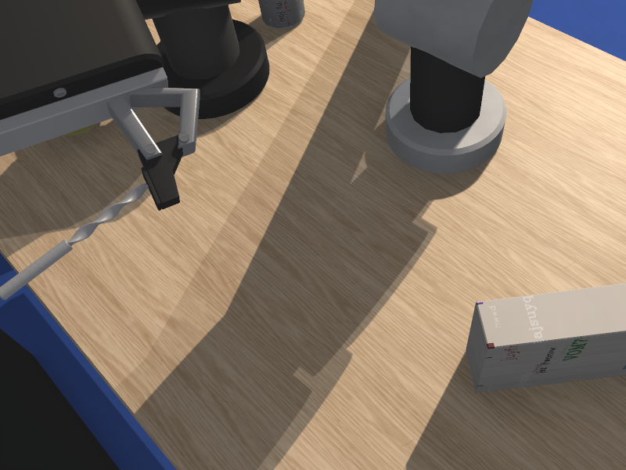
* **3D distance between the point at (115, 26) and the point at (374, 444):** 352 millimeters.
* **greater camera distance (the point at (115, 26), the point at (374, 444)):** The point at (374, 444).
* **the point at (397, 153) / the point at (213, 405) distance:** 296 millimeters.
